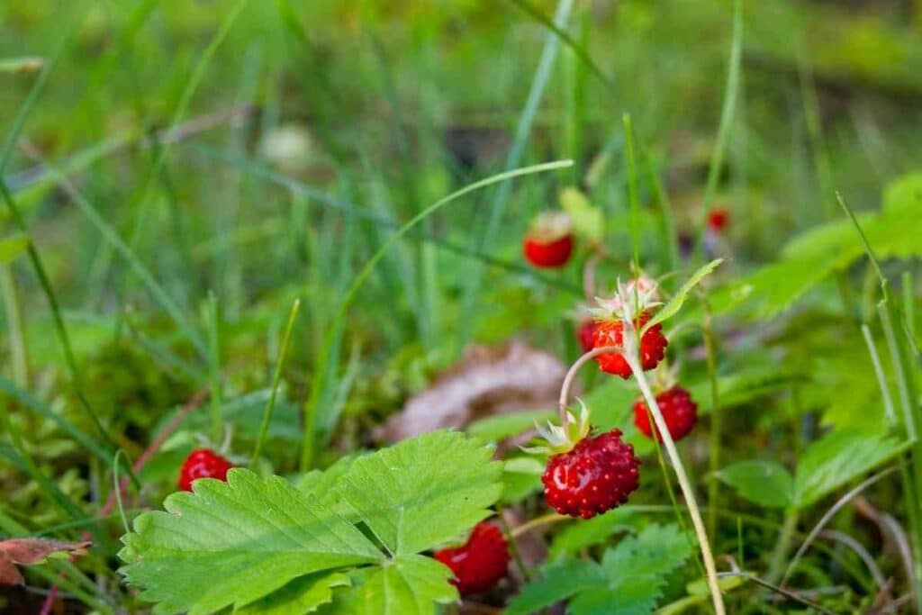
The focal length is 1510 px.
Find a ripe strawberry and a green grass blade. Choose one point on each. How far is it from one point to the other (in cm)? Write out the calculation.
Ripe strawberry: at (592, 475), depth ~ 18.7 cm
Green grass blade: at (370, 268), depth ~ 23.0 cm
Difference in the image plane ~ 4.0 cm
Depth difference = 23.0 - 18.7 = 4.3 cm
Straight-line distance = sqrt(difference in the image plane**2 + depth difference**2) = sqrt(4.0**2 + 4.3**2) = 5.9 cm
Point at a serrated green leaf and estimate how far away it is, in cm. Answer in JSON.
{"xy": [422, 490], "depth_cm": 19.1}
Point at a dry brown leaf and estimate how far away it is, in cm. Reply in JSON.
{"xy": [481, 390], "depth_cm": 29.4}
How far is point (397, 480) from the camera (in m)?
0.19
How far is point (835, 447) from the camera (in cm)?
22.1
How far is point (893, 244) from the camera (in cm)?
24.7
